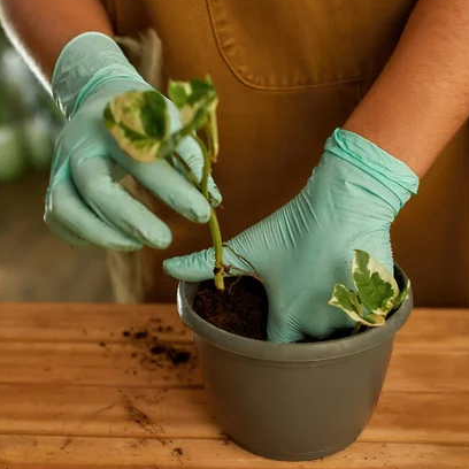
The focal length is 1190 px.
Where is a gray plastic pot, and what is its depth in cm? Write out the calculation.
Position in the image: (292, 385)
Opposite edges: (205, 381), (382, 387)
Size in the image = √((382 − 205)² + (387 − 381)²) = 177 px
True size ≈ 12.2 cm
Distance from the camera = focal length × true size / size in the image = 1190 × 12.2 / 177 = 82.0 cm
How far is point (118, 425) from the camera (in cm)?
88.2
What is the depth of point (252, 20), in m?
0.964
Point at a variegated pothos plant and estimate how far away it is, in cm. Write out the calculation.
Position in the image: (163, 141)
Opposite edges: (147, 91), (223, 286)
Size in the image = √((223 − 147)² + (286 − 91)²) = 209 px
True size ≈ 12.6 cm
Distance from the camera = focal length × true size / size in the image = 1190 × 12.6 / 209 = 71.7 cm
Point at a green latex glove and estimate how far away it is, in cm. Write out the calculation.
Position in the image: (318, 237)
Opposite edges: (266, 287), (399, 161)
Size in the image = √((399 − 266)² + (287 − 161)²) = 183 px
True size ≈ 13.1 cm
Distance from the camera = focal length × true size / size in the image = 1190 × 13.1 / 183 = 85.2 cm
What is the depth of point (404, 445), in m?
0.858
